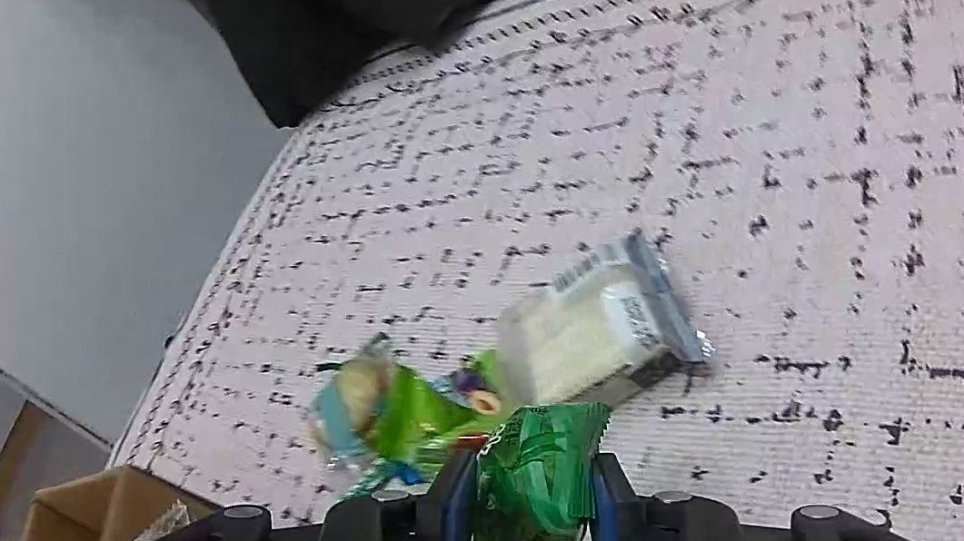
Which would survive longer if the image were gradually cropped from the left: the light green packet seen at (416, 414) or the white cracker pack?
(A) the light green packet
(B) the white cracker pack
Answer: (B)
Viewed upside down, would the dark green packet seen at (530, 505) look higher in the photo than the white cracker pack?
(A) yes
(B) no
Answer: (A)
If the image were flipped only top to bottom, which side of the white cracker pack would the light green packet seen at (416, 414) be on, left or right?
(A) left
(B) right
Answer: (A)
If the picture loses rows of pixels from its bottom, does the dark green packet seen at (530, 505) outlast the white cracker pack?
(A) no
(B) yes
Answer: (A)
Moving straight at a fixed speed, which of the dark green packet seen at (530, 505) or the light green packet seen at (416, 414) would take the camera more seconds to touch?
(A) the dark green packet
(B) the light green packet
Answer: (B)
